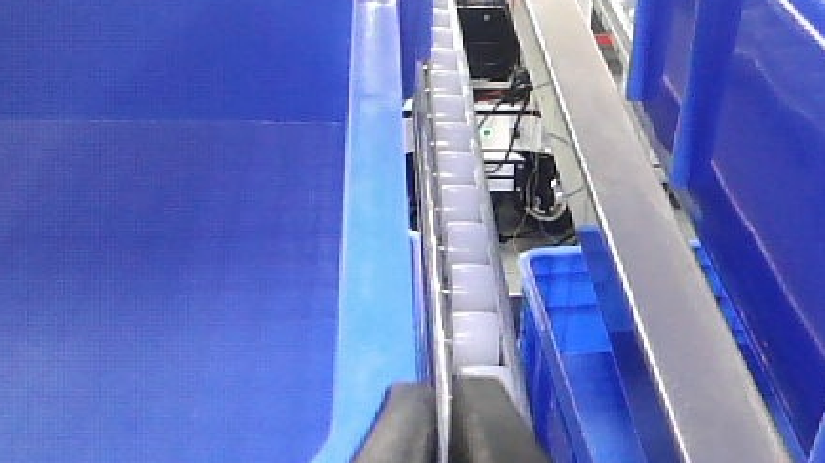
Question: Should you shift left or right to be lined up with the blue bin located at (136, 298)?
Answer: Left.

Question: Advance the TCP 10 centimeters along its approach direction: would it remain short of the blue bin located at (136, 298)? Answer yes or no.
Answer: Yes.

